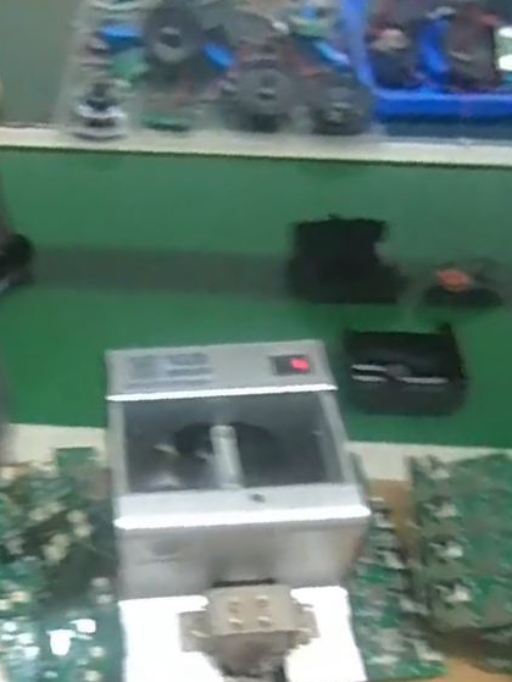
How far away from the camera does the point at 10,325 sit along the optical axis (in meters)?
0.748

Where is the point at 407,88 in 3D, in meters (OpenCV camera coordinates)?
(0.166, -0.281, 1.032)

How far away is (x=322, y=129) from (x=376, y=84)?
11.2 centimetres

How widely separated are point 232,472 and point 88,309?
15.63 inches

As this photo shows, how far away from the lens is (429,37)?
1042mm

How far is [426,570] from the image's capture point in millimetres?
499

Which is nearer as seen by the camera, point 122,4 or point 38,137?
point 38,137

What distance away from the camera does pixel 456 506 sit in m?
0.524

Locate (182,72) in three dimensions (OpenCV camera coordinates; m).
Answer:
(-0.095, -0.313, 1.031)

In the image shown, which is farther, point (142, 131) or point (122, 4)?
point (122, 4)

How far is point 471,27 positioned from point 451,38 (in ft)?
0.089

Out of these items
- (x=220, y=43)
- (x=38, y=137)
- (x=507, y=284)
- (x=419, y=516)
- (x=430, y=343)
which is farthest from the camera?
(x=220, y=43)

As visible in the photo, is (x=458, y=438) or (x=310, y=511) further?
(x=458, y=438)

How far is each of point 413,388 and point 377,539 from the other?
7.04 inches

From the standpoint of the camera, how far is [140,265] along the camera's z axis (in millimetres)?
777

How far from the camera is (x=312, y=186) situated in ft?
3.284

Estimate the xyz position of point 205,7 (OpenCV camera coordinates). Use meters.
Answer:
(-0.070, -0.396, 1.070)

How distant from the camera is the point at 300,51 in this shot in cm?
107.0

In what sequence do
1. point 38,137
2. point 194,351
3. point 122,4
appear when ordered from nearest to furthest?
point 194,351
point 38,137
point 122,4

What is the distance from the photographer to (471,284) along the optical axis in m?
0.769

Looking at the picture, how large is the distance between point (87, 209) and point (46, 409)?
11.14 inches

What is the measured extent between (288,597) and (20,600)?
15.5cm

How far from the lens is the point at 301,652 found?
0.394 meters
